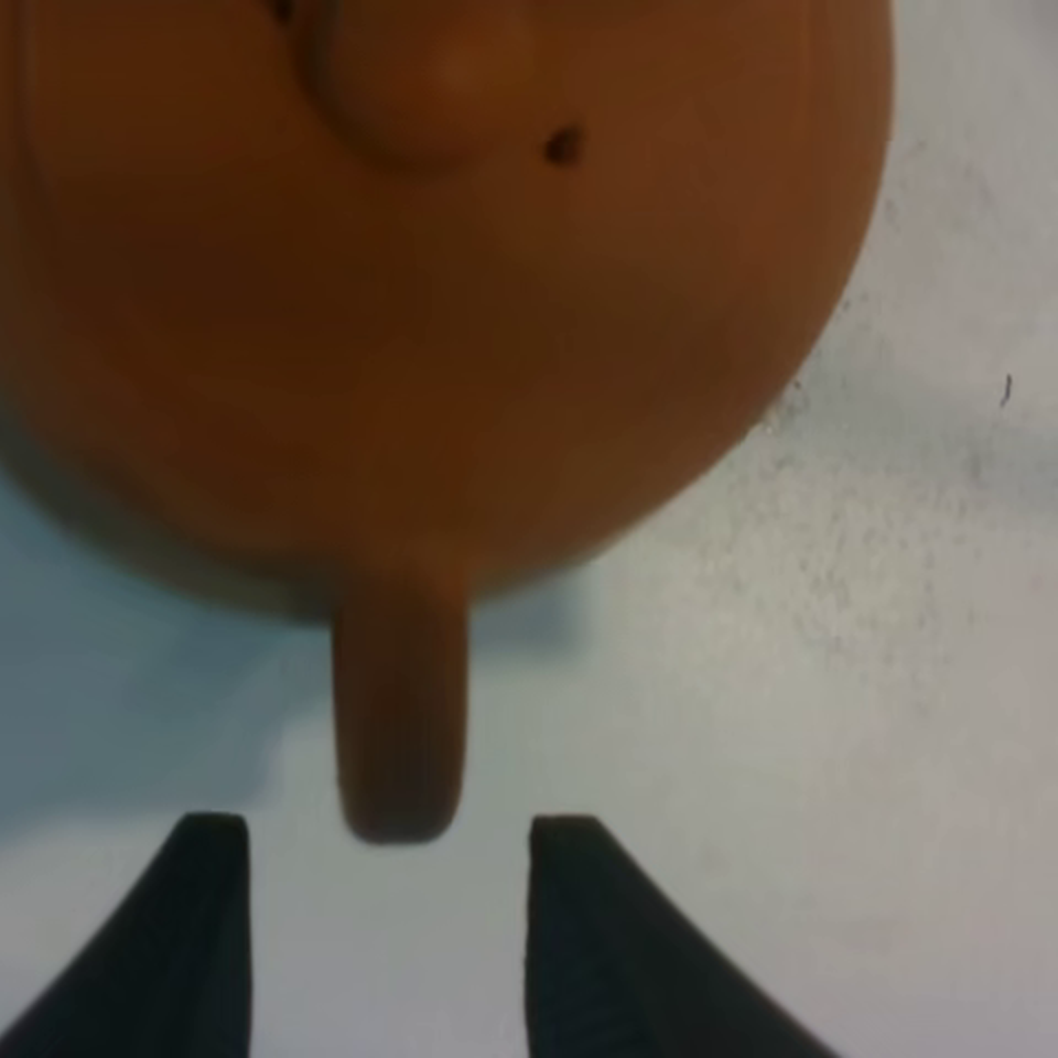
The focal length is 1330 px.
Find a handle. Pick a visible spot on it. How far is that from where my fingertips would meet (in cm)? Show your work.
Where the fingertips would meet: at (401, 864), depth ≈ 12.4 cm
Handle: at (404, 618), depth ≈ 11.3 cm
Ahead = object depth − fingertip depth = 11.3 − 12.4 = -1.1 cm
Right of the fingertips ≈ 0.0 cm
Down from the fingertips ≈ -2.3 cm
Total distance = √(ahead² + right² + down²) = √((-1.1)² + 0.0² + (-2.3)²) = 2.5 cm
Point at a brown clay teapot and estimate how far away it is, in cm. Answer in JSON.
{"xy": [393, 292], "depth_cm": 10.2}
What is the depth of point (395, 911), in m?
0.18
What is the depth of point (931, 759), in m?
0.18
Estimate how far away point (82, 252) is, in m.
0.10
